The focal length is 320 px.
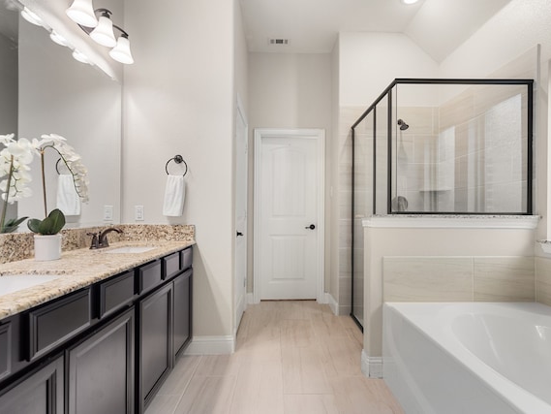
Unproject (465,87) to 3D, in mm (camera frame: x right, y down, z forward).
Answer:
(1339, -839, 2185)

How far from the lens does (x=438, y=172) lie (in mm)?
2295

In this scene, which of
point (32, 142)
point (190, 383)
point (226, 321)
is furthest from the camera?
point (226, 321)

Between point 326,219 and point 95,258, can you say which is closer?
point 95,258

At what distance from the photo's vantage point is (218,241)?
2.40 meters

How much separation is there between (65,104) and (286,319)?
2524 mm

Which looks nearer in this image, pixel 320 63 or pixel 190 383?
pixel 190 383

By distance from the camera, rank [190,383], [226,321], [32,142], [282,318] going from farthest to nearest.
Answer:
1. [282,318]
2. [226,321]
3. [190,383]
4. [32,142]

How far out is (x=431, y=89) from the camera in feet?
7.22

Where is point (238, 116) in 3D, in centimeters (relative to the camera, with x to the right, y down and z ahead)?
(-33, -82, 288)

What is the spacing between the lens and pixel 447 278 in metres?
1.98

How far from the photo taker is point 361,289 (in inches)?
109

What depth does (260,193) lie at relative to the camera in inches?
144

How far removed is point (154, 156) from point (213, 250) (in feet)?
2.76

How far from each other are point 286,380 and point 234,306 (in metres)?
0.71

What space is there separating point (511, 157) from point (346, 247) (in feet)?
5.34

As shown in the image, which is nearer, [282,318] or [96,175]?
[96,175]

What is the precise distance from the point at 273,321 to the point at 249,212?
4.01ft

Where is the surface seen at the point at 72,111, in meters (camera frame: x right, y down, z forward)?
(-1.20, -0.57, 1.89)

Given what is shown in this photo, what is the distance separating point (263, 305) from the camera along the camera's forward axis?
11.8 feet

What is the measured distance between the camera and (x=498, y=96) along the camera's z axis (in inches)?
84.3

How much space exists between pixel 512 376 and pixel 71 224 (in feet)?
8.36

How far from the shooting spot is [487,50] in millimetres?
2450
